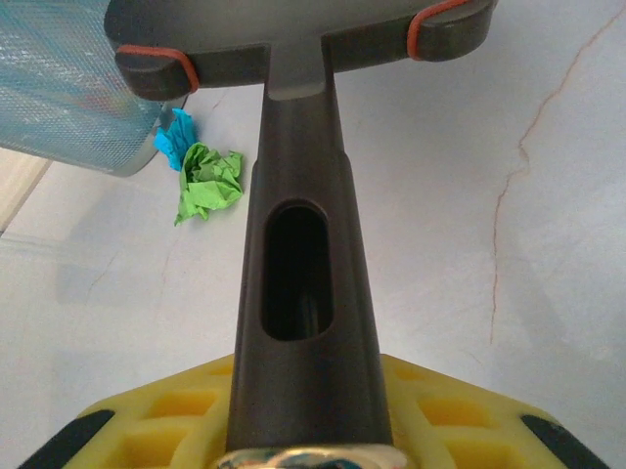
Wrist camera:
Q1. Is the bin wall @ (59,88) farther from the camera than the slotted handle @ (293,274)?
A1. yes

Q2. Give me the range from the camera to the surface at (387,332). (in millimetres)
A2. about 189 mm

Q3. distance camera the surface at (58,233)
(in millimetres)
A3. about 544 mm

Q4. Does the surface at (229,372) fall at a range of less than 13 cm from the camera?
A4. yes

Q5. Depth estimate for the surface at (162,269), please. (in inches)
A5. about 13.3 in

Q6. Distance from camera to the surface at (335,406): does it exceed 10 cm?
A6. no

